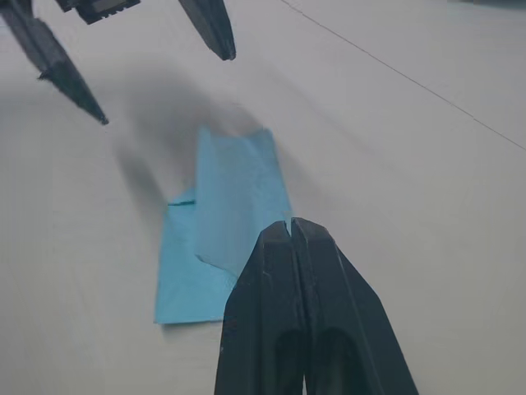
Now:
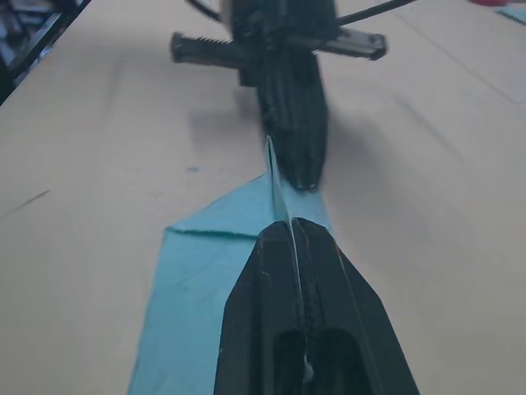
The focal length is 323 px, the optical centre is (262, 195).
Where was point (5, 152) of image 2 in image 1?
out of view
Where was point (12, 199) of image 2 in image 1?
out of view
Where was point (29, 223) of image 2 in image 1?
out of view
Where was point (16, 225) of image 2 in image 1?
out of view
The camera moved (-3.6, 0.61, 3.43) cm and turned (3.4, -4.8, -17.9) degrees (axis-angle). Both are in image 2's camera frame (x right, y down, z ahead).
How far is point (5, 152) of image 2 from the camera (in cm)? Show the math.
In image 1: out of view, so can't triangulate
Depth by eye ≈ 16.4 cm
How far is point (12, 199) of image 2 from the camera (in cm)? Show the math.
In image 1: out of view, so can't triangulate
Depth by eye ≈ 14.7 cm
